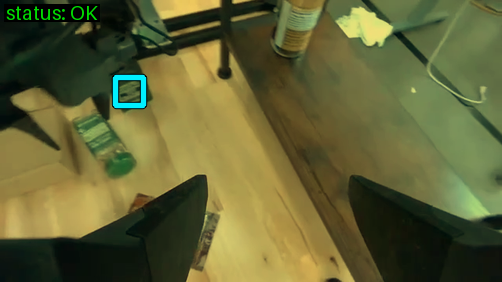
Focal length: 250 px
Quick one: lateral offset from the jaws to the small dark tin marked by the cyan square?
Left by 21.9 centimeters
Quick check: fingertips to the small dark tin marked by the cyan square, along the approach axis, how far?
32.3 centimeters
